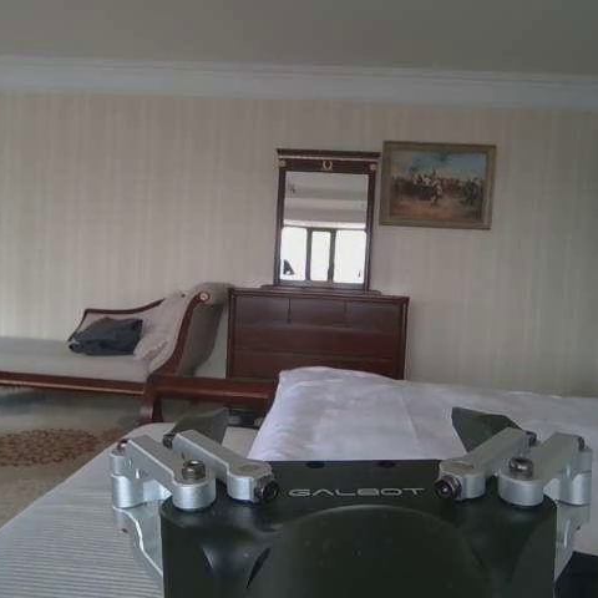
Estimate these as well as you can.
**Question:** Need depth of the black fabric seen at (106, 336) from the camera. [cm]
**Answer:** Looks like 317.3 cm.

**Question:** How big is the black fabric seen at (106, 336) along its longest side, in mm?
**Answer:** I'd put the black fabric seen at (106, 336) at 443 mm.

